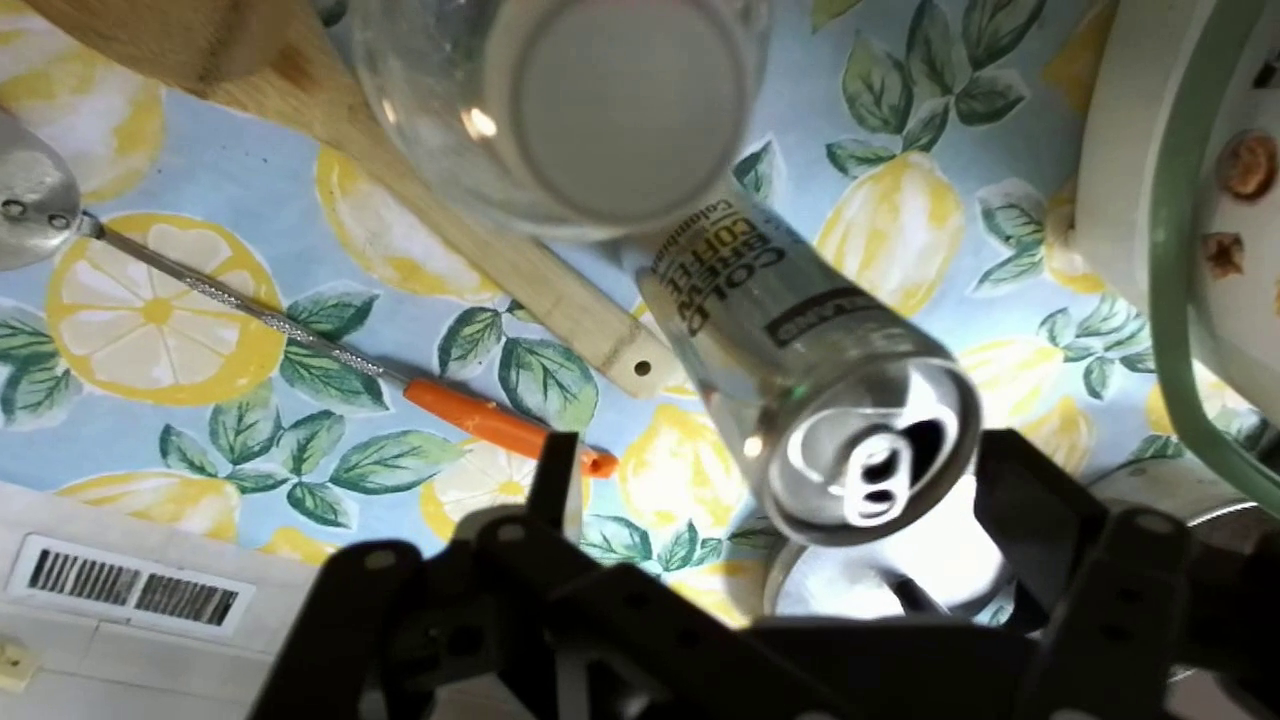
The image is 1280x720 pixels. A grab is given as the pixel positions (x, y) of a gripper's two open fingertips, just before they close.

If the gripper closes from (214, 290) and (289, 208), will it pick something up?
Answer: No

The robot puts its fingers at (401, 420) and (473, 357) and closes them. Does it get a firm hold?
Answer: Yes

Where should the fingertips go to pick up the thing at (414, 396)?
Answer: [[346, 383], [382, 333]]

